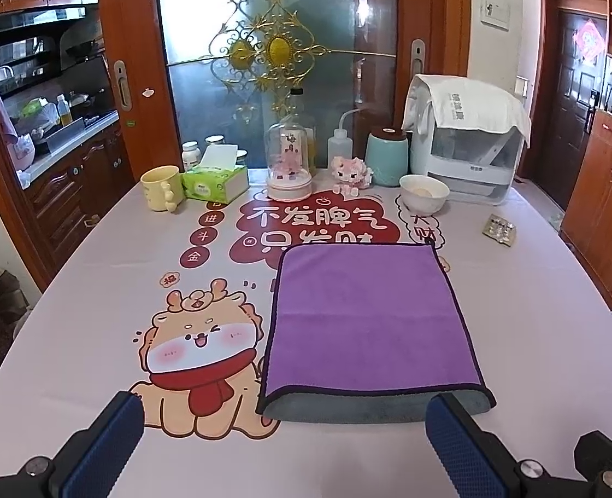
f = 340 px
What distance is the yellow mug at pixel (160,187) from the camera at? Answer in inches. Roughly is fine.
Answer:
27 in
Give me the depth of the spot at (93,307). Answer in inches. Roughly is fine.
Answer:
19 in
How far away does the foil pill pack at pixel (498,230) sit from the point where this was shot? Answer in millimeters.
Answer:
674 mm
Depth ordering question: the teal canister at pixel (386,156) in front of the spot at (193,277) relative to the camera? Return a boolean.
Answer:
false
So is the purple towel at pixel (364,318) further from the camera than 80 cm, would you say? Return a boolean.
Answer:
false
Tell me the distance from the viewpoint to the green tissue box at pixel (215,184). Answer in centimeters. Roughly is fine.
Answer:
72 cm
